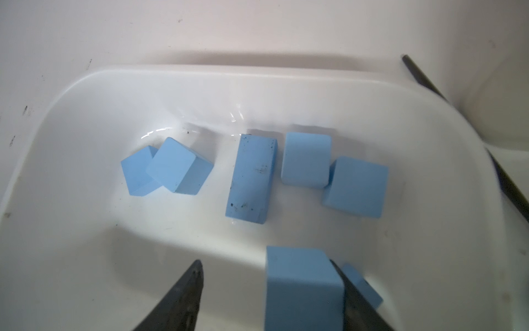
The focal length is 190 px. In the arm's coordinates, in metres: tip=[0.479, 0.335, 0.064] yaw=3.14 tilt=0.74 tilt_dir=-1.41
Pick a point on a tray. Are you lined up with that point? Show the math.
Tray: pixel (86, 86)
Spot straight below the gripper: (273, 253)
Gap right in the picture ≈ -0.111 m
Gap up in the picture ≈ 0.099 m
Picture right, in the arm's axes = (cos(yaw), sin(yaw)) = (cos(3.14), sin(3.14)) = (-1.000, 0.002)
Picture up, in the arm's axes = (-sin(yaw), cos(yaw)) = (-0.002, -1.000)
Move = gap right × picture right + gap up × picture up = -0.111 × (-1.000, 0.002) + 0.099 × (-0.002, -1.000) = (0.111, -0.099) m
New position = tip + move = (0.479, 0.335) + (0.111, -0.099) = (0.590, 0.236) m
Distance to move = √(0.111² + (-0.099)²) = 0.149 m
Lined up (within 0.02 m)? 0.149 ≥ 0.02, so no
